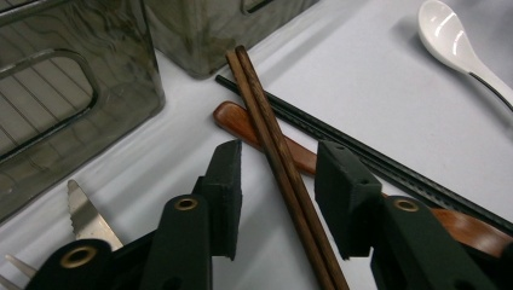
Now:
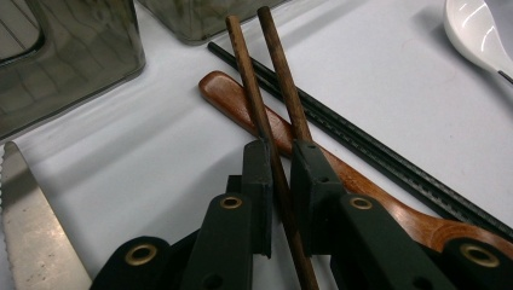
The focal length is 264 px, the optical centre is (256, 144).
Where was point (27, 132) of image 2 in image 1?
[80, 170]
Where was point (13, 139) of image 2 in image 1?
[71, 177]
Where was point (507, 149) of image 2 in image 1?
[482, 141]
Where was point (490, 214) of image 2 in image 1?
[469, 199]
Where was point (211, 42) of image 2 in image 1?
[217, 75]
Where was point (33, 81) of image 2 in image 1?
[86, 131]
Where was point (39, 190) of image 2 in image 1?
[100, 216]
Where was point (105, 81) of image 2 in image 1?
[136, 120]
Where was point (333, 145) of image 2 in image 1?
hidden
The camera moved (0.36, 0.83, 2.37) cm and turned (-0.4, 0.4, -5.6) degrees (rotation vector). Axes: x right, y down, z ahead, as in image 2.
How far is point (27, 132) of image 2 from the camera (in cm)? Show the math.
In image 1: (80, 170)
Lens distortion: small
Without the rotation = (80, 170) rotated by (0.4, -0.4, 5.6) degrees = (76, 151)
Disparity in x = 76 - 27 = 49 px
Pixels from centre = 76 - 256 = -180 px
Depth = (focal length * move right - pixels from centre * move ahead) / disparity = (264 * 0.36 - (-180) * 2.37) / 49 = (95.04 - (-426.6)) / 49 = 521.64 / 49 = 10.6 cm
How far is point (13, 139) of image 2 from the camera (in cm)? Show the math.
In image 1: (71, 177)
Lens distortion: small
Without the rotation = (71, 177) rotated by (0.4, -0.4, 5.6) degrees = (66, 157)
Disparity in x = 66 - 13 = 53 px
Pixels from centre = 66 - 256 = -190 px
Depth = (focal length * move right - pixels from centre * move ahead) / disparity = (264 * 0.36 - (-190) * 2.37) / 53 = (95.04 - (-450.3)) / 53 = 545.34 / 53 = 10.3 cm
